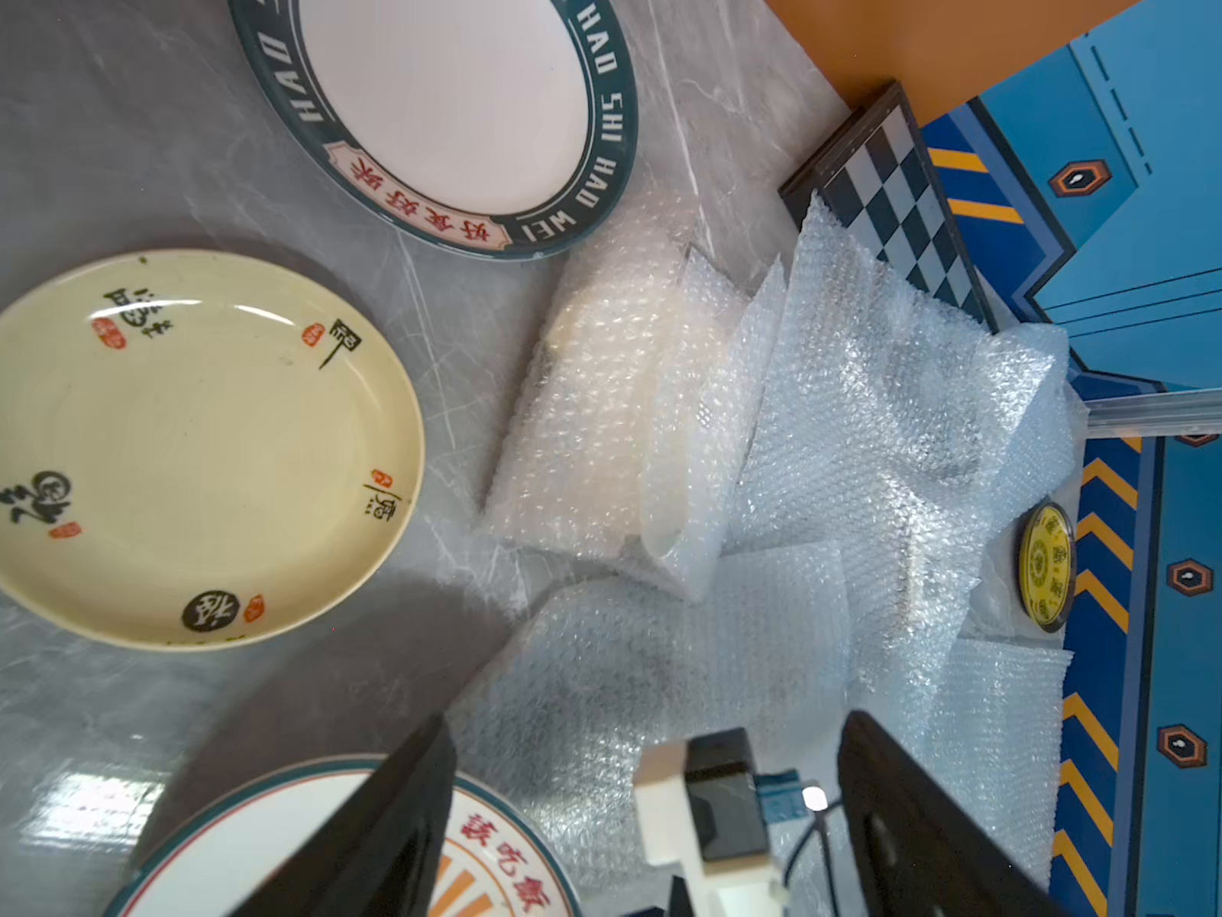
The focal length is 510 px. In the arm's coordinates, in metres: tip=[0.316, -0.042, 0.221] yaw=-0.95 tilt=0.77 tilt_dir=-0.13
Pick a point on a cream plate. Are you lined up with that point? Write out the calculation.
Cream plate: pixel (180, 422)
Where the gripper would land if lowered vertically: (431, 578)
Error right in the image ~ -0.100 m
Error up in the image ~ 0.070 m
Image right, in the arm's axes = (cos(yaw), sin(yaw)) = (cos(-0.95), sin(-0.95)) = (0.582, -0.813)
Image up, in the arm's axes = (-sin(yaw), cos(yaw)) = (0.813, 0.582)
Move = error right * image right + error up * image up = -0.100 * (0.582, -0.813) + 0.070 * (0.813, 0.582) = (-0.001, 0.122) m
Goal = tip + move = (0.316, -0.042) + (-0.001, 0.122) = (0.315, 0.080) m
Length of the move = sqrt((-0.001)**2 + 0.122**2) = 0.122 m
Lined up (within 0.02 m)? 0.122 >= 0.02, so no
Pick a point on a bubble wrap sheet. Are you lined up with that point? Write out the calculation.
Bubble wrap sheet: pixel (628, 666)
Where the gripper would land if lowered vertically: (431, 578)
Error right in the image ~ 0.119 m
Error up in the image ~ -0.063 m
Image right, in the arm's axes = (cos(yaw), sin(yaw)) = (cos(-0.95), sin(-0.95)) = (0.582, -0.813)
Image up, in the arm's axes = (-sin(yaw), cos(yaw)) = (0.813, 0.582)
Move = error right * image right + error up * image up = 0.119 * (0.582, -0.813) + (-0.063) * (0.813, 0.582) = (0.018, -0.133) m
Goal = tip + move = (0.316, -0.042) + (0.018, -0.133) = (0.334, -0.175) m
Length of the move = sqrt(0.018**2 + (-0.133)**2) = 0.134 m
Lined up (within 0.02 m)? 0.134 >= 0.02, so no
